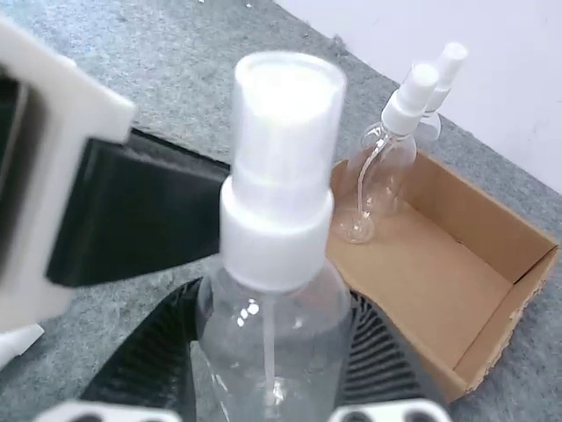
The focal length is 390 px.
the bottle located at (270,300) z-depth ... 9.8 cm
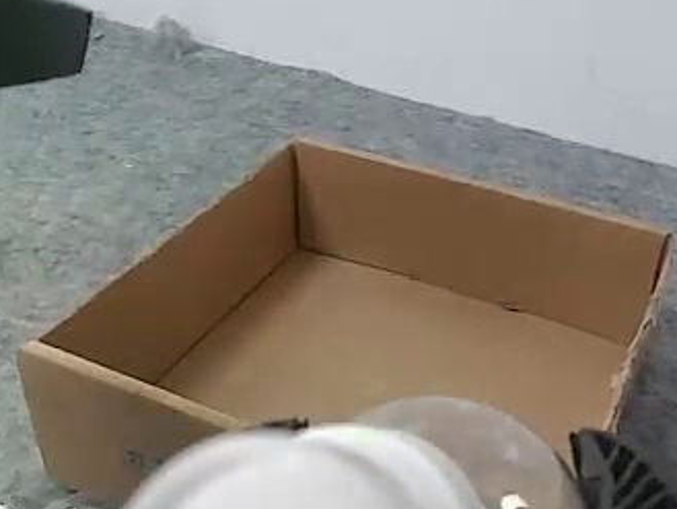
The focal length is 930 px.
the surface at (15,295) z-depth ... 39.6 cm
